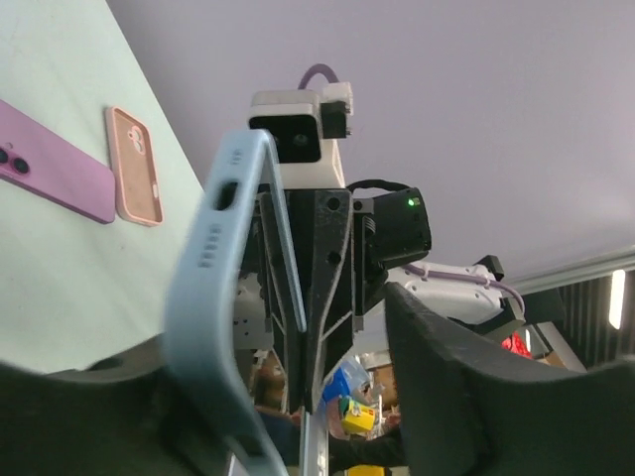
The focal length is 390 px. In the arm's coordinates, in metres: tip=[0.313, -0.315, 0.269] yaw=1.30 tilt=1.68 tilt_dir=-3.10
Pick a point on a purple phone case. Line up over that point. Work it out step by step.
Purple phone case: pixel (64, 176)
Going straight down, the gripper lands: left of the picture
Error right in the picture: about -0.035 m (measured in the arm's xy plane; from this camera angle, the point appears right of the landing spot)
Error up in the picture: about 0.238 m
Picture right, in the arm's axes = (cos(yaw), sin(yaw)) = (cos(1.30), sin(1.30)) = (0.267, 0.964)
Picture up, in the arm's axes = (-sin(yaw), cos(yaw)) = (-0.964, 0.267)
Move = error right * picture right + error up * picture up = -0.035 * (0.267, 0.964) + 0.238 * (-0.964, 0.267) = (-0.239, 0.030) m
Target = tip + move = (0.313, -0.315) + (-0.239, 0.030) = (0.074, -0.285) m
Distance to move = sqrt((-0.239)^2 + 0.030^2) = 0.241 m
Lined up already (within 0.02 m)? 0.241 >= 0.02, so no
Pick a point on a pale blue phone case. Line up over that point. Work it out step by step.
Pale blue phone case: pixel (199, 307)
Going straight down, the gripper lands: left of the picture
Error right in the picture: about -0.049 m (measured in the arm's xy plane; from this camera angle, the point appears right of the landing spot)
Error up in the picture: about -0.062 m
Picture right, in the arm's axes = (cos(yaw), sin(yaw)) = (cos(1.30), sin(1.30)) = (0.267, 0.964)
Picture up, in the arm's axes = (-sin(yaw), cos(yaw)) = (-0.964, 0.267)
Move = error right * picture right + error up * picture up = -0.049 * (0.267, 0.964) + (-0.062) * (-0.964, 0.267) = (0.047, -0.064) m
Target = tip + move = (0.313, -0.315) + (0.047, -0.064) = (0.360, -0.379) m
Distance to move = sqrt(0.047^2 + (-0.064)^2) = 0.079 m
Lined up already (within 0.02 m)? 0.079 >= 0.02, so no
